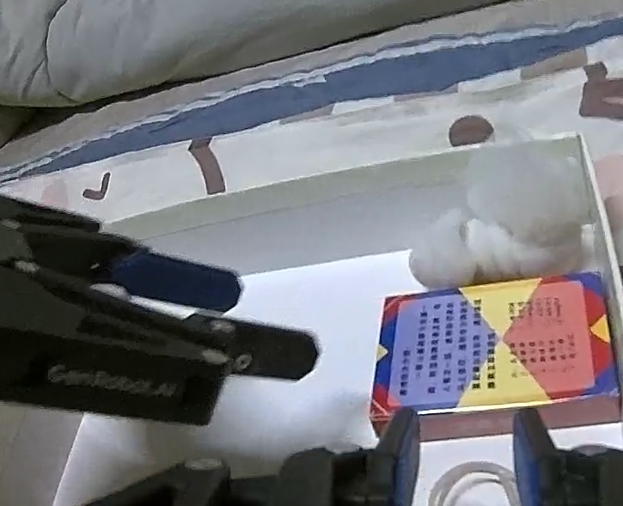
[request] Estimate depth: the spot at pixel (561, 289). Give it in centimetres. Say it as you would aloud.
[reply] Twenty-three centimetres.
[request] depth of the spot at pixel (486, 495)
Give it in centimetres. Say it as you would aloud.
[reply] Twenty centimetres.
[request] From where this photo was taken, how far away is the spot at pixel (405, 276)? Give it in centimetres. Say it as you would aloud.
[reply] Twenty-nine centimetres.
